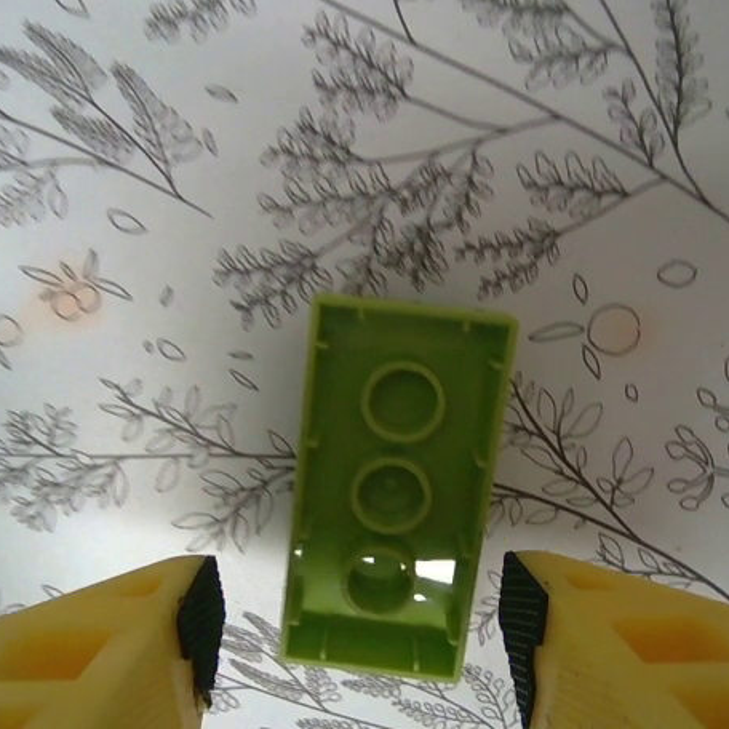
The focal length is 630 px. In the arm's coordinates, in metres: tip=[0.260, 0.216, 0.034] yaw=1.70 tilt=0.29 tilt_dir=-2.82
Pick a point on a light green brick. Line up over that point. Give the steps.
Light green brick: pixel (392, 482)
Spot straight below the gripper: (363, 574)
Error right in the image: about 0.005 m
Error up in the image: about 0.014 m
Image right, in the arm's axes = (cos(yaw), sin(yaw)) = (cos(1.70), sin(1.70)) = (-0.129, 0.992)
Image up, in the arm's axes = (-sin(yaw), cos(yaw)) = (-0.992, -0.129)
Move = error right * image right + error up * image up = 0.005 * (-0.129, 0.992) + 0.014 * (-0.992, -0.129) = (-0.015, 0.003) m
Target = tip + move = (0.260, 0.216) + (-0.015, 0.003) = (0.245, 0.219) m
Length of the move = sqrt((-0.015)^2 + 0.003^2) = 0.015 m
Already lined up (within 0.02 m)? 0.015 < 0.02, so yes
